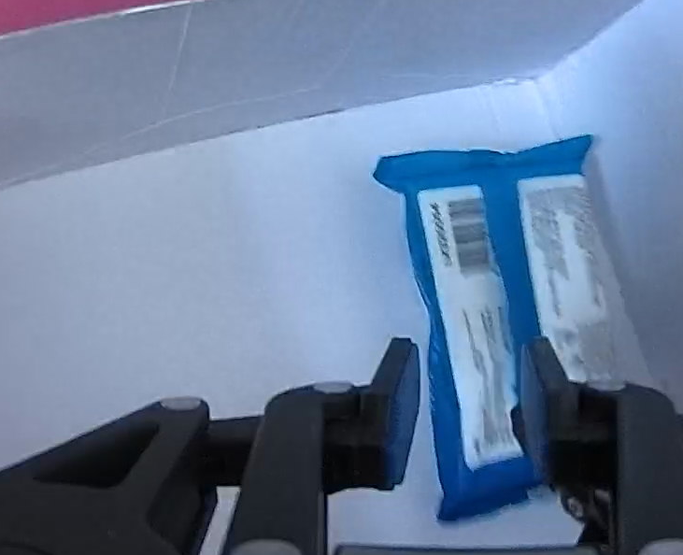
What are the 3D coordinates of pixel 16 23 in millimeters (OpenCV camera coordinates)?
(-66, -47, 121)

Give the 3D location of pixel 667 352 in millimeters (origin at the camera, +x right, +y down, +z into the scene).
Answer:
(125, 32, 250)

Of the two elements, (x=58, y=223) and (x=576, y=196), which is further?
(x=576, y=196)

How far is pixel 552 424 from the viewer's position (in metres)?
0.103

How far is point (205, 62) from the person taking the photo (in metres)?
0.169

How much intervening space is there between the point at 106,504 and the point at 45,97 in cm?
11.6

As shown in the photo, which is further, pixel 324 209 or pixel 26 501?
pixel 324 209

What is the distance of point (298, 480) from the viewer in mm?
80

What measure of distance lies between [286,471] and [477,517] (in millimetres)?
160

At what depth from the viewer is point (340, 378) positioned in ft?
0.745

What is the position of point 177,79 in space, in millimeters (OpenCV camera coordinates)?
(-44, -50, 173)

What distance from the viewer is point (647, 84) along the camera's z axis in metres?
0.227

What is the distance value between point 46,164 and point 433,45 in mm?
126

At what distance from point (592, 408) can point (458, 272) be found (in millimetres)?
118

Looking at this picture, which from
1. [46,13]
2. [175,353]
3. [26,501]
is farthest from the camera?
[175,353]

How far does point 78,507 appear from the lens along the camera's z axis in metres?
0.072

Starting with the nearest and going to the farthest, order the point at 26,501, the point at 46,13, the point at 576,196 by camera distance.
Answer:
the point at 26,501, the point at 46,13, the point at 576,196

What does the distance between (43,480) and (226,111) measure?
149 mm

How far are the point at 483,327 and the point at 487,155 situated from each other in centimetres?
5.8

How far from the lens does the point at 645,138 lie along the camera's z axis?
0.772 ft

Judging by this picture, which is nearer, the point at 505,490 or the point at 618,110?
the point at 505,490

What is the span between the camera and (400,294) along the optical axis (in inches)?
9.38

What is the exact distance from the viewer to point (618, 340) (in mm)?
242
